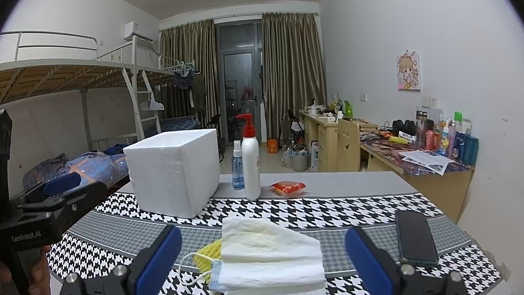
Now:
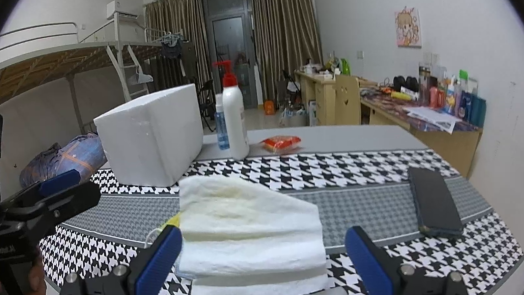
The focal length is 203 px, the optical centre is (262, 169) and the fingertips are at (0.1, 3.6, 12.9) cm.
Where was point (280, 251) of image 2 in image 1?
[294, 271]
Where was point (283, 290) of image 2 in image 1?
out of view
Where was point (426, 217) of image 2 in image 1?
[406, 251]
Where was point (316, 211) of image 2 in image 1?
[319, 244]
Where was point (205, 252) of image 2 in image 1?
[239, 270]
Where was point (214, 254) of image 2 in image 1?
[246, 272]
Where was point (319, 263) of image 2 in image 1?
[321, 279]
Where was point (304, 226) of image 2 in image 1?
[310, 255]
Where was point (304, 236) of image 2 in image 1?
[310, 261]
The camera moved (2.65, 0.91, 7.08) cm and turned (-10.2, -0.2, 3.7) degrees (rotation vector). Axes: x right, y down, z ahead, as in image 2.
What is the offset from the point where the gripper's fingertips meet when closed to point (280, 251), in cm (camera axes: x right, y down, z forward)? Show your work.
In image 1: (294, 271)
Lens distortion: too large to triangulate
Depth by eye ≈ 14.1 cm
Right of the camera ≈ 1.3 cm
Down from the camera ≈ 6.1 cm
From the fingertips = (right, down, depth) - fingertips = (1.3, 6.1, 14.1) - (0.1, 3.6, 12.9) = (1.2, 2.5, 1.2) cm
Is that point where the fingertips would close? no
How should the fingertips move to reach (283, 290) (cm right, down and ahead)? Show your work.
In image 1: out of view, so can't triangulate
Depth by eye ≈ 13.8 cm
Right of the camera ≈ 1.6 cm
Down from the camera ≈ 9.5 cm
From the fingertips = (right, down, depth) - fingertips = (1.6, 9.5, 13.8) - (0.1, 3.6, 12.9) = (1.5, 5.9, 0.9) cm
Is that point where the fingertips would close? no
